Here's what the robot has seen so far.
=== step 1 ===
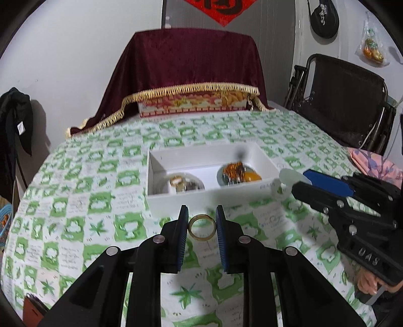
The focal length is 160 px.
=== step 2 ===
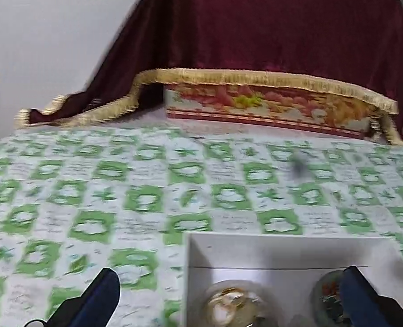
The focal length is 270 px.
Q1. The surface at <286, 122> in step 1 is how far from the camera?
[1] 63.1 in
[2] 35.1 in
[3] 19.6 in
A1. [3]

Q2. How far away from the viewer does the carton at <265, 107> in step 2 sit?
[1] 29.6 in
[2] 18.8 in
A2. [2]

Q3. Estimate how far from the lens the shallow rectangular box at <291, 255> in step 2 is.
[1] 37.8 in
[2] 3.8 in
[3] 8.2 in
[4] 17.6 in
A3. [3]

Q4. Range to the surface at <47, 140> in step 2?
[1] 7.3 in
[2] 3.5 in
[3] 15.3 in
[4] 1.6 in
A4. [3]

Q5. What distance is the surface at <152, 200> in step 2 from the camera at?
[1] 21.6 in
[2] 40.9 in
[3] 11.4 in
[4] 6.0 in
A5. [3]

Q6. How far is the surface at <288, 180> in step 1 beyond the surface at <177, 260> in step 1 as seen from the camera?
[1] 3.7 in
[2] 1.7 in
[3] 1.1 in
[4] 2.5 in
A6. [4]

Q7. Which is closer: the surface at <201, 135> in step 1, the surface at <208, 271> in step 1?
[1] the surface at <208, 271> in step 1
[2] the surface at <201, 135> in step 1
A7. [1]

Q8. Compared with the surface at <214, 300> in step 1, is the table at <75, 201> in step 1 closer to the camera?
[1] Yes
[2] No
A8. [2]

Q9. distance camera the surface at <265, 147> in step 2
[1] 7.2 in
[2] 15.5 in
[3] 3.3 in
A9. [2]

